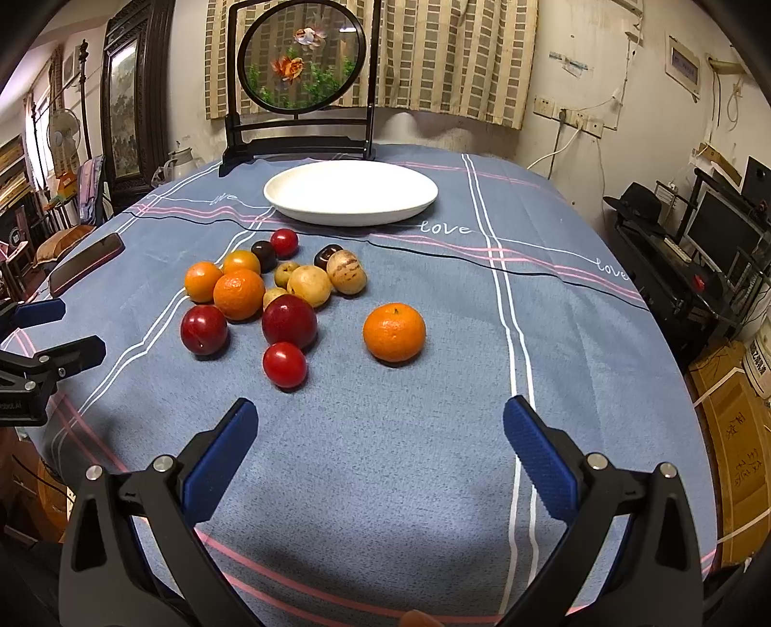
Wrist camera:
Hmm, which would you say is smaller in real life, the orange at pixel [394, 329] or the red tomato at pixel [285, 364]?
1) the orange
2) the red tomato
2
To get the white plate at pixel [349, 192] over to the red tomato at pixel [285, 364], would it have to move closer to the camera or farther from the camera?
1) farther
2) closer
2
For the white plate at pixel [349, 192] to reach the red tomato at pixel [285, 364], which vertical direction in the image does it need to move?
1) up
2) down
2
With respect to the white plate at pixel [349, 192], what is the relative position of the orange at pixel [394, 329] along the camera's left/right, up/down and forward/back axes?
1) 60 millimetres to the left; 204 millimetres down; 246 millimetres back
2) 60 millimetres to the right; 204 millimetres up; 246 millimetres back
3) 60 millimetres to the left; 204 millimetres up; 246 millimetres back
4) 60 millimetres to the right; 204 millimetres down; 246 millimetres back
4
